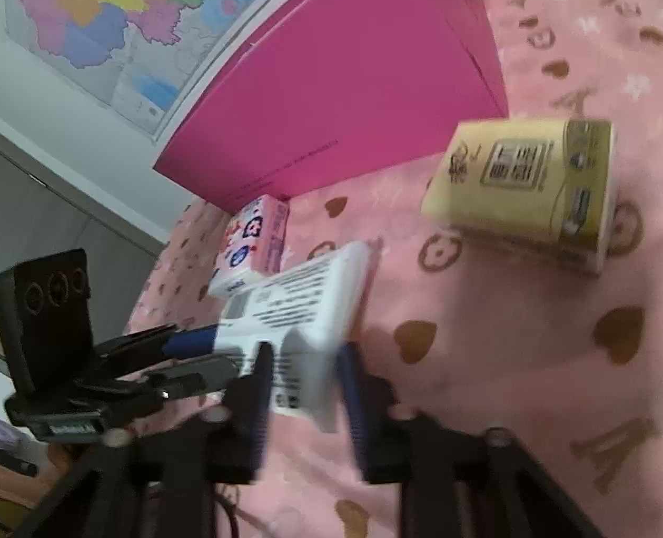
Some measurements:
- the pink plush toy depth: not visible
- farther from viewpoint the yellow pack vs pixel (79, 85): pixel (79, 85)
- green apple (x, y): no green apple in view
